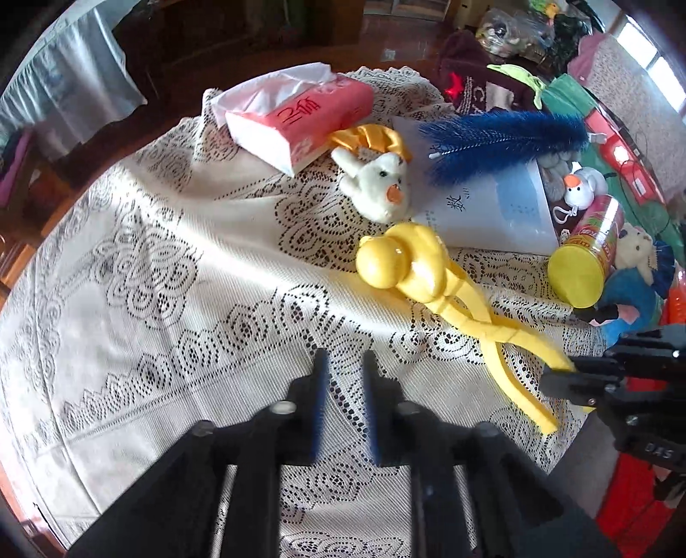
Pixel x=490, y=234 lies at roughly 22.0 centimeters from the camera.
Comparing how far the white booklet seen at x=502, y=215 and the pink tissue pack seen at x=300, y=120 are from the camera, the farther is the white booklet.
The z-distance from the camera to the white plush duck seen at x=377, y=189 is 18.0 centimeters.
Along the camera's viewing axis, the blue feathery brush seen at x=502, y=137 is 19.8 centimeters out.
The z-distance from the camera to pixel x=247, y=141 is 20.1 centimeters.
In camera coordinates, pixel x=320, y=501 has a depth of 15.0 centimeters.
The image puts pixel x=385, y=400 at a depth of 9.0 centimeters.
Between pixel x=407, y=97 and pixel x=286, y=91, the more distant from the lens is pixel x=407, y=97.
